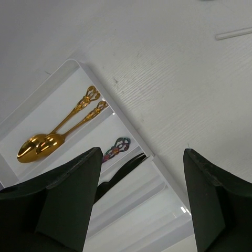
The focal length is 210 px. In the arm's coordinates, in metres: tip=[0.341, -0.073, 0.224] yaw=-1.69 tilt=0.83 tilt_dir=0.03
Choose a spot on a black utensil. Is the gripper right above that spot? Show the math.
Black utensil: at (121, 171)
Going straight down, the gripper lands at: (165, 131)
Offset right in the image ~ -0.079 m
Offset up in the image ~ -0.072 m
Image right, in the arm's axes = (cos(yaw), sin(yaw)) = (cos(-1.69), sin(-1.69)) = (-0.119, -0.993)
Image up, in the arm's axes = (-sin(yaw), cos(yaw)) = (0.993, -0.119)
Move = offset right * image right + offset up * image up = -0.079 * (-0.119, -0.993) + (-0.072) * (0.993, -0.119) = (-0.062, 0.087) m
Target = tip + move = (0.341, -0.073) + (-0.062, 0.087) = (0.279, 0.014) m
Length of the move = sqrt((-0.062)**2 + 0.087**2) = 0.107 m
Lined up (within 0.02 m)? 0.107 >= 0.02, so no
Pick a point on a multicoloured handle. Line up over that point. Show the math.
Multicoloured handle: at (117, 147)
Going straight down, the gripper lands at: (165, 131)
Offset right in the image ~ -0.086 m
Offset up in the image ~ -0.029 m
Image right, in the arm's axes = (cos(yaw), sin(yaw)) = (cos(-1.69), sin(-1.69)) = (-0.119, -0.993)
Image up, in the arm's axes = (-sin(yaw), cos(yaw)) = (0.993, -0.119)
Move = offset right * image right + offset up * image up = -0.086 * (-0.119, -0.993) + (-0.029) * (0.993, -0.119) = (-0.019, 0.089) m
Target = tip + move = (0.341, -0.073) + (-0.019, 0.089) = (0.322, 0.016) m
Length of the move = sqrt((-0.019)**2 + 0.089**2) = 0.091 m
Lined up before moving (within 0.02 m)? 0.091 >= 0.02, so no
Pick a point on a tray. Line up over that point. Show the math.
Tray: at (41, 86)
Going straight down, the gripper lands at: (165, 131)
Offset right in the image ~ -0.226 m
Offset up in the image ~ 0.080 m
Image right, in the arm's axes = (cos(yaw), sin(yaw)) = (cos(-1.69), sin(-1.69)) = (-0.119, -0.993)
Image up, in the arm's axes = (-sin(yaw), cos(yaw)) = (0.993, -0.119)
Move = offset right * image right + offset up * image up = -0.226 * (-0.119, -0.993) + 0.080 * (0.993, -0.119) = (0.106, 0.215) m
Target = tip + move = (0.341, -0.073) + (0.106, 0.215) = (0.447, 0.142) m
Length of the move = sqrt(0.106**2 + 0.215**2) = 0.240 m
Lined up before moving (within 0.02 m)? 0.240 >= 0.02, so no
